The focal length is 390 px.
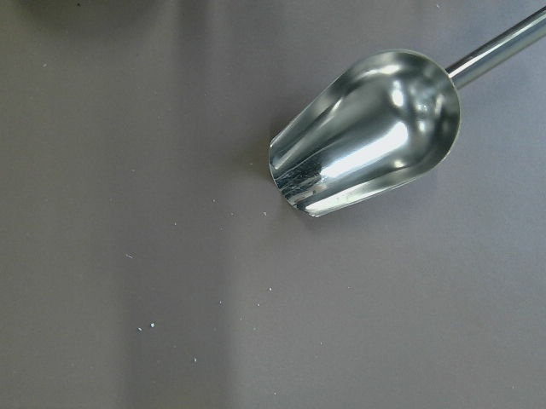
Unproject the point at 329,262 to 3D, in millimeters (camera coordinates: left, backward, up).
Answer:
(-46, -325, -49)

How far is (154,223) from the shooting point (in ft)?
1.070

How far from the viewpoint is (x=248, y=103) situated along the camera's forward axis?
32.6cm

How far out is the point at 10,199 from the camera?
1.073 feet

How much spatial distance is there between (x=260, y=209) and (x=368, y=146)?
0.099m

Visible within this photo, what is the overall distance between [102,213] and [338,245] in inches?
7.73

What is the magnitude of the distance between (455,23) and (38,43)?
1.138 ft

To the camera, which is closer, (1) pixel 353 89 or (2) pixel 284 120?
(1) pixel 353 89

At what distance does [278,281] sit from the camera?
0.325 m

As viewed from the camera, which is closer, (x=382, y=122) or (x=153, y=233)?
(x=382, y=122)

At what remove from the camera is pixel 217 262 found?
326 mm

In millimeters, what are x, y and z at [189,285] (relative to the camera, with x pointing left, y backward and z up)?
(70, -326, -68)

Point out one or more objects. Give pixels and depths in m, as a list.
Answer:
- metal scoop (366,127): 0.301 m

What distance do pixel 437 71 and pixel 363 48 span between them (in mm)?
69

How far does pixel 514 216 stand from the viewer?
0.324 m

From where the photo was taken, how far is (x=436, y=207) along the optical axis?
0.325 metres

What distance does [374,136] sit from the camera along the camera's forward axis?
11.87 inches
